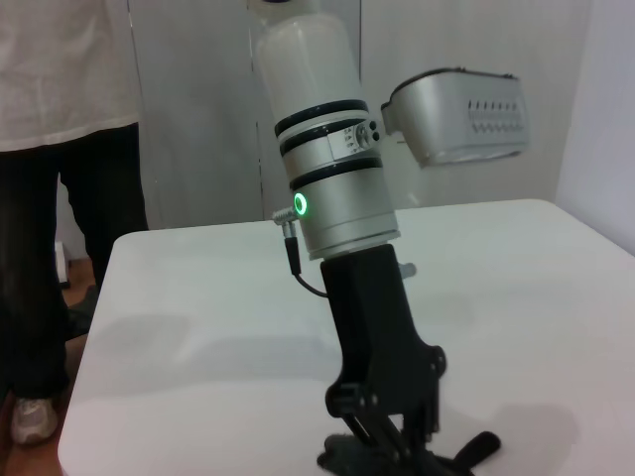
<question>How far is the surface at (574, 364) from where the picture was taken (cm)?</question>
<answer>About 50.5 cm from the camera.</answer>
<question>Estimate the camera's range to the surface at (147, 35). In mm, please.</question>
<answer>1663 mm or so.</answer>
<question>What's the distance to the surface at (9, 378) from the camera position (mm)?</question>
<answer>Approximately 1298 mm.</answer>
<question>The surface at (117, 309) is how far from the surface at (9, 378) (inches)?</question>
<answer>I get 35.1 in.</answer>
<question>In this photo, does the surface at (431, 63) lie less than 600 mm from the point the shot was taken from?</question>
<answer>No.</answer>
